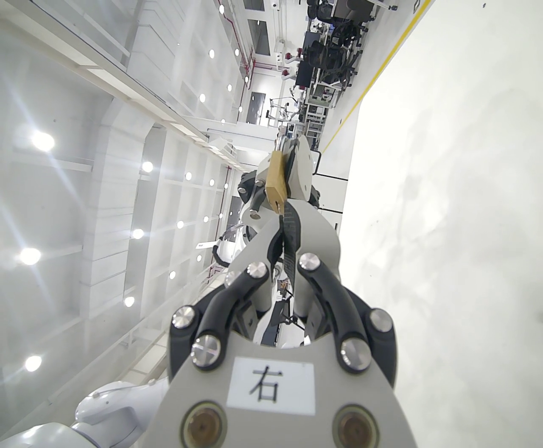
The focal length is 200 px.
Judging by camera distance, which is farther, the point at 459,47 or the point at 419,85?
the point at 419,85

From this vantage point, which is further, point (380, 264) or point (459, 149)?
point (380, 264)

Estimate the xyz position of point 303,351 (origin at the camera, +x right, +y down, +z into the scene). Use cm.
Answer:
(1.0, 4.6, 6.4)

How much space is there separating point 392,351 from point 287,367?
3.5 cm

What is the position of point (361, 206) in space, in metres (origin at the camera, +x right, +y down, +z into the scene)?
(0.206, -0.011, 0.459)

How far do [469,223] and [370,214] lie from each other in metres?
0.227

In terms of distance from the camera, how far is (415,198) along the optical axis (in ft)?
0.876

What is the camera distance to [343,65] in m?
3.632

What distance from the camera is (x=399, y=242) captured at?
288 millimetres

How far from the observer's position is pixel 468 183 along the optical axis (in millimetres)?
184

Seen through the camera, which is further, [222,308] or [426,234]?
[426,234]

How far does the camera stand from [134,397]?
0.394m

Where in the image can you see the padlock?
(275, 180)

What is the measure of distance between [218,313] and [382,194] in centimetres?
37.6

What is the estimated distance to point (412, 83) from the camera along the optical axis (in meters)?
0.310

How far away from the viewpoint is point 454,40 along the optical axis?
0.715 feet

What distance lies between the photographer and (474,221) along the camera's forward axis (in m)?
0.173

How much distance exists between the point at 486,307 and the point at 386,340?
16.1 centimetres
